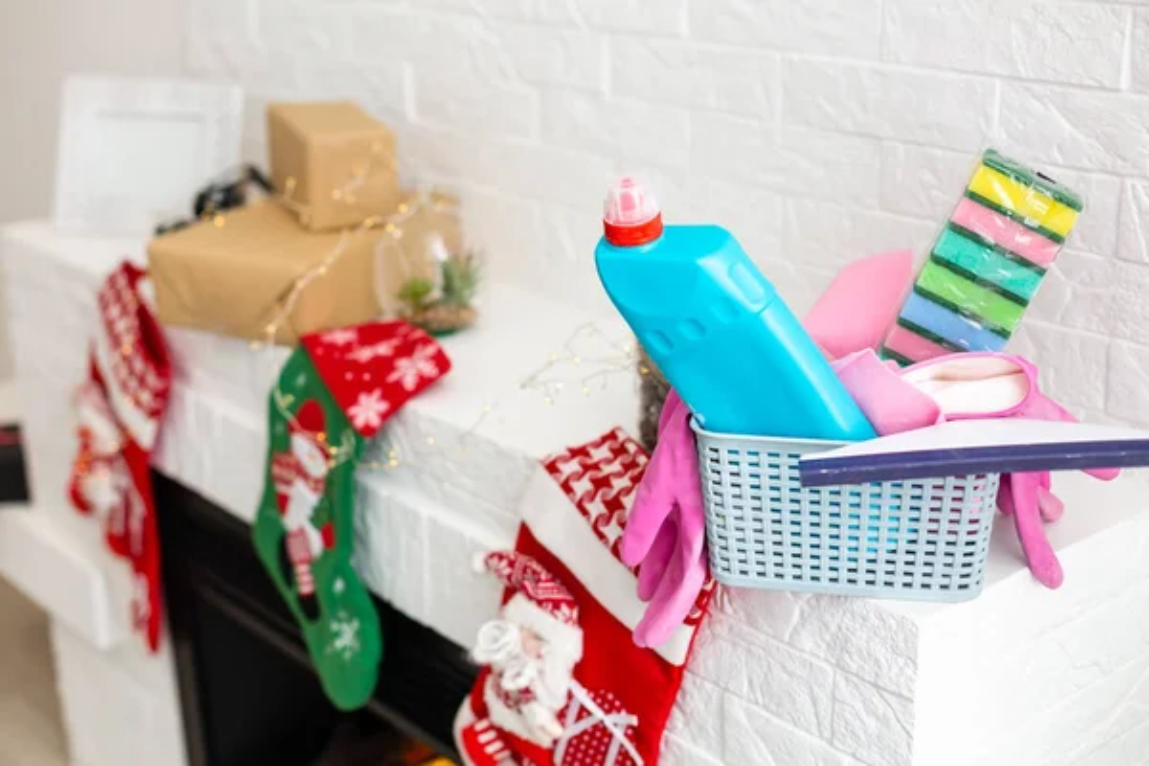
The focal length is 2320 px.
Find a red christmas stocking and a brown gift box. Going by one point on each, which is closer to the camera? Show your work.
Red christmas stocking: pixel (123, 435), depth: about 260.3 cm
Brown gift box: pixel (270, 267), depth: about 230.3 cm
Depths: 230.3 < 260.3
Closer: brown gift box
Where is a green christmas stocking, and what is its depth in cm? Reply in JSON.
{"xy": [322, 487], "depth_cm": 224.0}
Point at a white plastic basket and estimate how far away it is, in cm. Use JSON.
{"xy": [839, 527], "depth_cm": 174.5}
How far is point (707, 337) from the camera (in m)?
1.689
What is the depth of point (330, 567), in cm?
225.1
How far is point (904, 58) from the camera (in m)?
2.017
